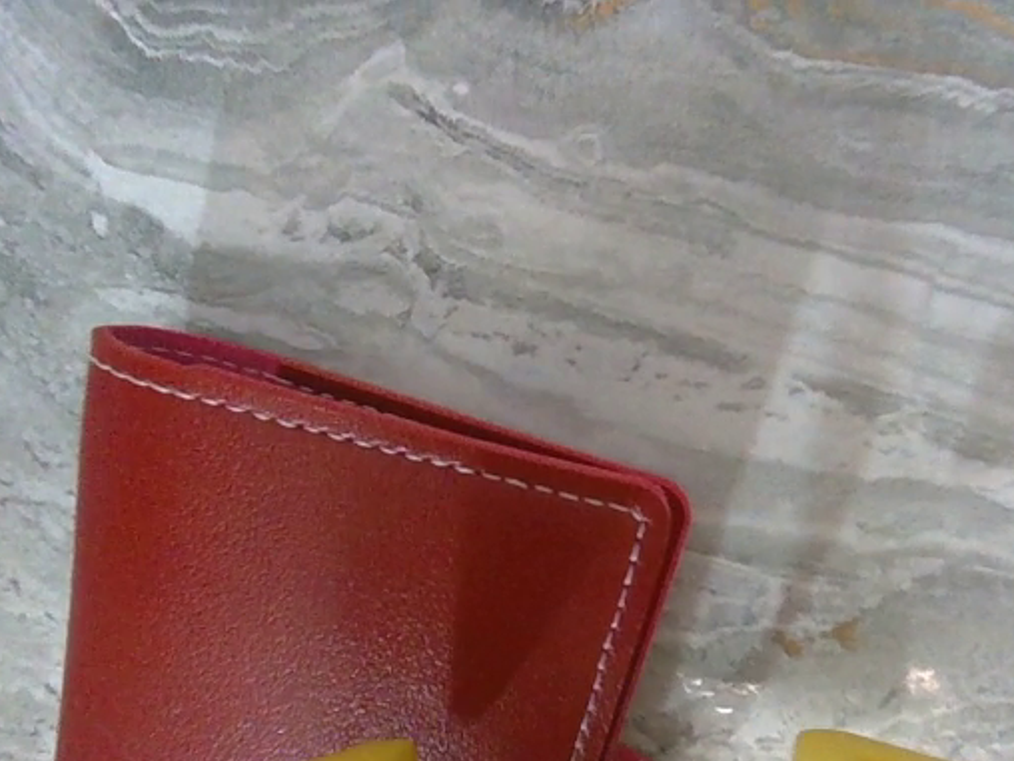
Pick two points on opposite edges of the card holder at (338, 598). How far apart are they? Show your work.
Physical size ≈ 7.3 cm
Opposite edges: (72, 582), (653, 631)
Size in the image = sqrt((653 - 72)^2 + (631 - 582)^2) = 583 px
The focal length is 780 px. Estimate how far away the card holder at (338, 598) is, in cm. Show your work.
Depth = focal length * physical size / size in the image = 780 * 7.3 / 583 = 9.8 cm
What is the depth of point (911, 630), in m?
0.105
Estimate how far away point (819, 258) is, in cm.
9.5
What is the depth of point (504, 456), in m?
0.088
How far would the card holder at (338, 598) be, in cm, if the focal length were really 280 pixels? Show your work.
Depth = focal length * physical size / size in the image = 280 * 7.3 / 583 = 3.5 cm
